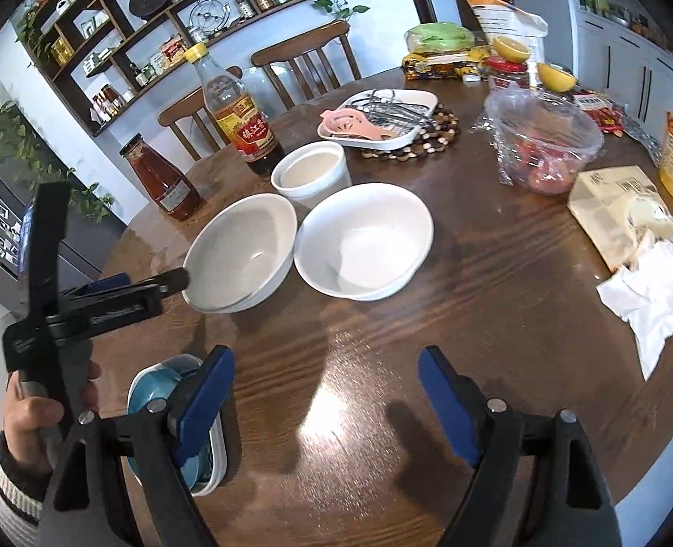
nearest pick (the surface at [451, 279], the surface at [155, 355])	the surface at [451, 279]
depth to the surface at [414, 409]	17.8 cm
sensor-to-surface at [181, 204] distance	42.3 cm
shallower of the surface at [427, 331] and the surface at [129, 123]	the surface at [427, 331]
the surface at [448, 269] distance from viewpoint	22.8 cm
